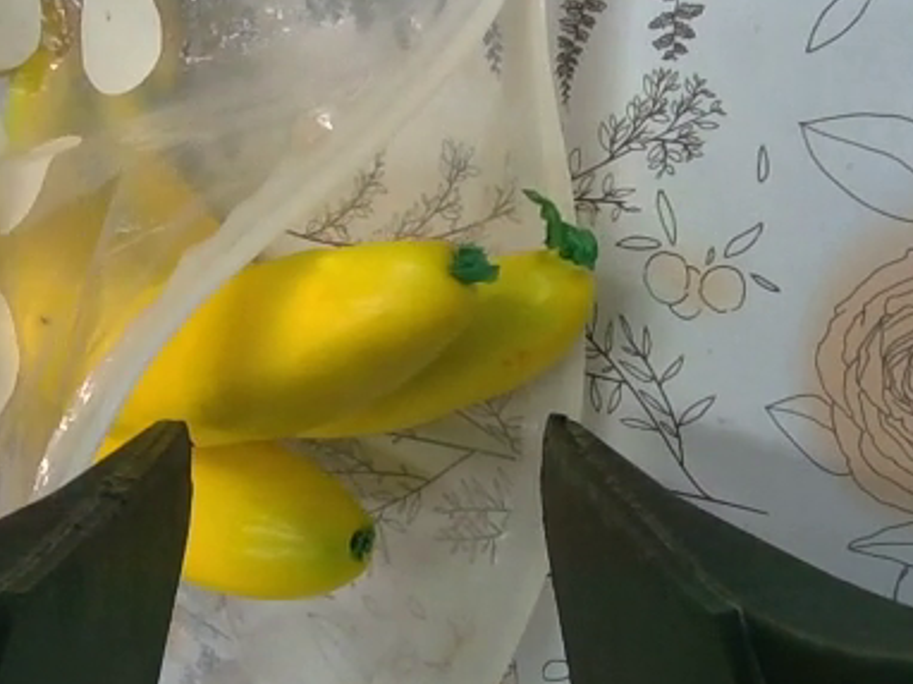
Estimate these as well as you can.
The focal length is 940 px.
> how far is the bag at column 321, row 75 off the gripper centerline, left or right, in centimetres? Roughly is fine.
Left by 1 cm.
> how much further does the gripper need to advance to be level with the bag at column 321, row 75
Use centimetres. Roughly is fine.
11 cm.
